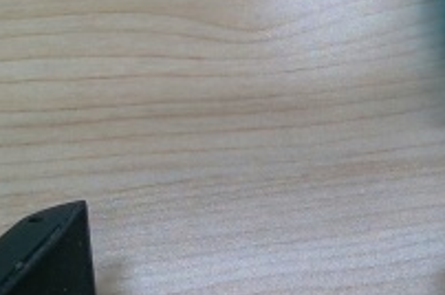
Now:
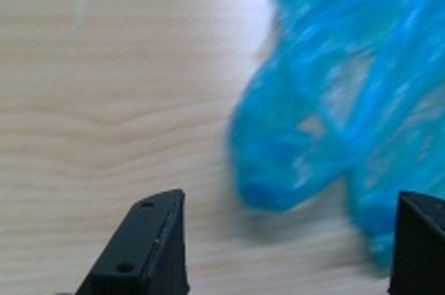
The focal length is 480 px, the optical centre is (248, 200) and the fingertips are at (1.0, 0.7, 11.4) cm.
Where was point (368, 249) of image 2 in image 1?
out of view
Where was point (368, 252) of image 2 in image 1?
out of view
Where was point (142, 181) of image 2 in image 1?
[315, 48]
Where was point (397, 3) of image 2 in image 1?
out of view
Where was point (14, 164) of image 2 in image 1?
[138, 26]
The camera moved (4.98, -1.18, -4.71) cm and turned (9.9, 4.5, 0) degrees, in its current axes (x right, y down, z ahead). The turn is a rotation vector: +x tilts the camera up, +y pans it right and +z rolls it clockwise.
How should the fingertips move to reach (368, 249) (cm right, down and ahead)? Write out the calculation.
Same point in image 1: out of view, so can't triangulate
Estimated depth ~ 17.4 cm
Right of the camera = (x - centre x) * depth / focal length = (368 - 248) * 17.4 / 480 = 4.3 cm
Down from the camera = (y - centre y) * depth / focal length = (249 - 200) * 17.4 / 480 = 1.8 cm
From the fingertips = (right, down, depth) - fingertips = (4.3, 1.8, 17.4) - (1.0, 0.7, 11.4) = (3.3, 1.1, 6.0) cm
Between the fingers? no
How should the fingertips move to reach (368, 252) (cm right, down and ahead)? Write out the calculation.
Same point in image 1: out of view, so can't triangulate
Estimated depth ~ 17.4 cm
Right of the camera = (x - centre x) * depth / focal length = (368 - 248) * 17.4 / 480 = 4.3 cm
Down from the camera = (y - centre y) * depth / focal length = (252 - 200) * 17.4 / 480 = 1.9 cm
From the fingertips = (right, down, depth) - fingertips = (4.3, 1.9, 17.4) - (1.0, 0.7, 11.4) = (3.3, 1.2, 6.0) cm
Between the fingers? no
